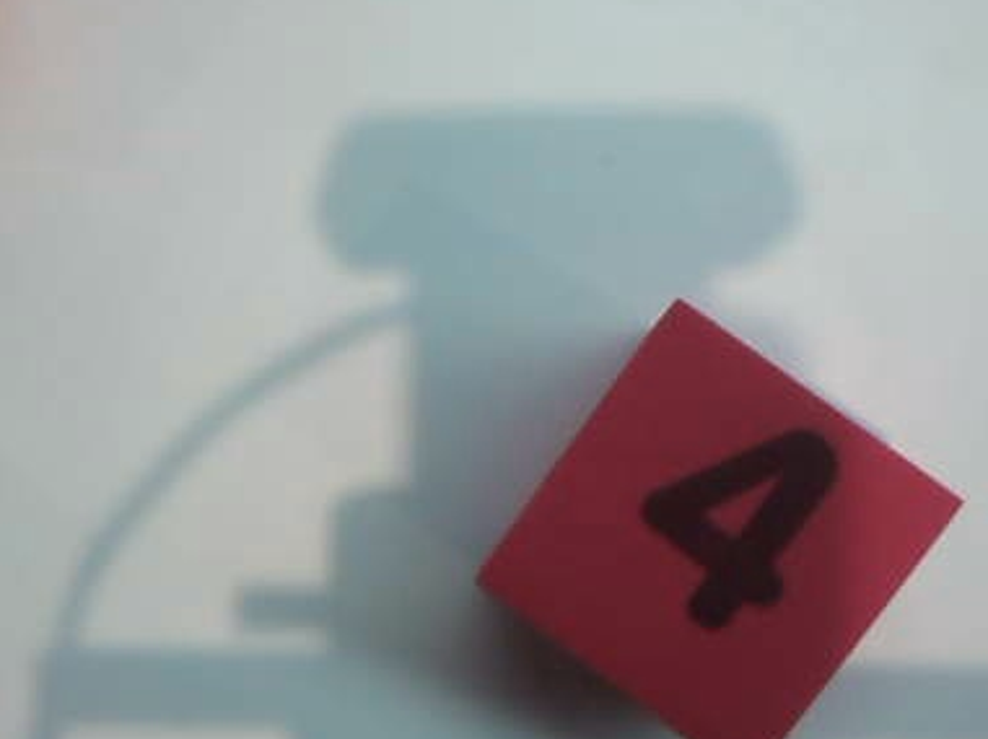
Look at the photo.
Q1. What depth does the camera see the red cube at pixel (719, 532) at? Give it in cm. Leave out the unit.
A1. 16.9

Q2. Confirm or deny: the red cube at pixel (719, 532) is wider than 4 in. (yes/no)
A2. no

